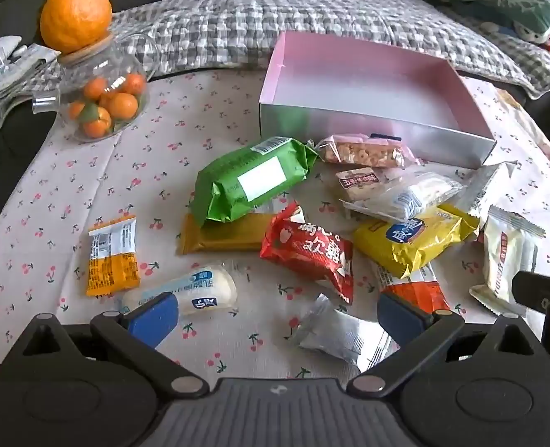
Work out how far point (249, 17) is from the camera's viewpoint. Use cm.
I'd say 40.5 cm.
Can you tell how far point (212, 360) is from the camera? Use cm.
Roughly 18.6 cm from the viewpoint.
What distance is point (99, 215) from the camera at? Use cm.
Around 27.1 cm.
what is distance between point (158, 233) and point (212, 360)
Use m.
Somewhere around 0.121 m.
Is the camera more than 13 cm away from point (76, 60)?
Yes
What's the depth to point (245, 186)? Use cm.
Its depth is about 22.9 cm.
